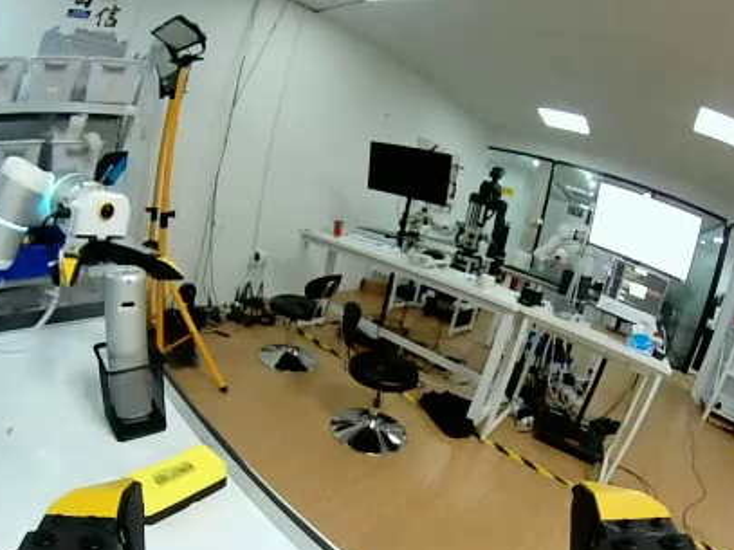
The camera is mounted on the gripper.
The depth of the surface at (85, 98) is 51.1 in.
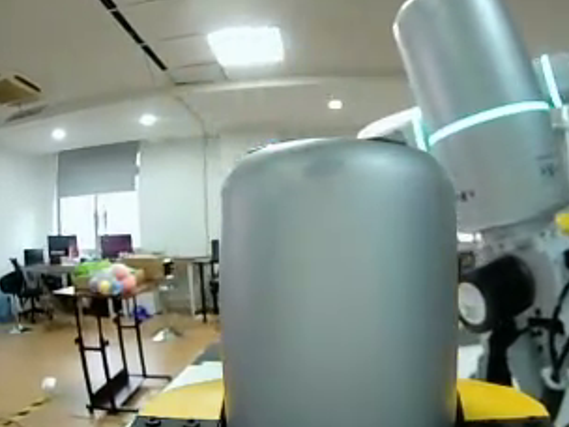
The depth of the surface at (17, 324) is 159.1 in.
